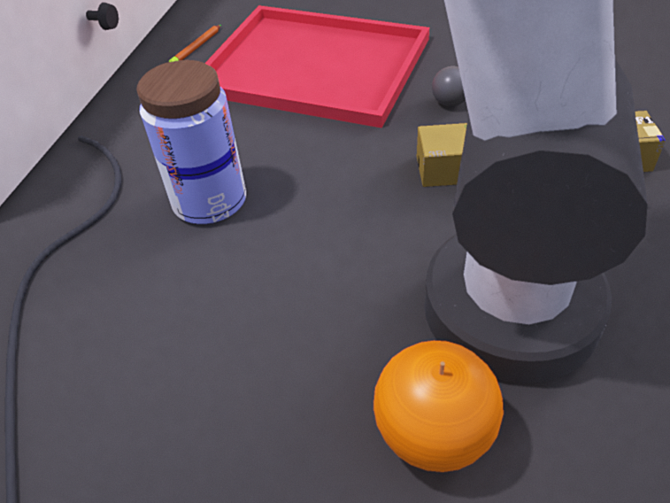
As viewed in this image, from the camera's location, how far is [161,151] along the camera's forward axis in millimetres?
496

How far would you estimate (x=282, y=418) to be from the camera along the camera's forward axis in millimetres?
422

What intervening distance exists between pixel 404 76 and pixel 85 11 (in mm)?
342

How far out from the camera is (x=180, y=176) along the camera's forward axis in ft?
1.668

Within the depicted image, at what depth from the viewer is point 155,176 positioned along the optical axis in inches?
23.73

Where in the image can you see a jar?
[192, 140]

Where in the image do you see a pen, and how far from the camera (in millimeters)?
(196, 43), 757 millimeters

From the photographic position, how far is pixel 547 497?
0.378 m

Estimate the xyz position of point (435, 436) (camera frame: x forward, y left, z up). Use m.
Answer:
(0.347, -0.055, -0.102)

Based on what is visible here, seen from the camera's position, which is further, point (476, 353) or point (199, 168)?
point (199, 168)

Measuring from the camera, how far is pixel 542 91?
295 mm

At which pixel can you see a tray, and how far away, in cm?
(319,64), 71.8 cm

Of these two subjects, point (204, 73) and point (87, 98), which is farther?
point (87, 98)

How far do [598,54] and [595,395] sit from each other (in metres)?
0.234

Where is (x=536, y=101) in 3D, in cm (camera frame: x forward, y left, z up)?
(29.9, -9.6, 7.1)

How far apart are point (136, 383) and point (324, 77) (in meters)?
0.402

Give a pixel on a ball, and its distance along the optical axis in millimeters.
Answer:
(449, 87), 625 millimeters

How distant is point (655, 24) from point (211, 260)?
595 mm

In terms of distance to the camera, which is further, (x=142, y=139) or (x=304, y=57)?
(x=304, y=57)

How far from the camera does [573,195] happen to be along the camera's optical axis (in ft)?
1.033

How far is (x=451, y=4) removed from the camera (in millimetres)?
294
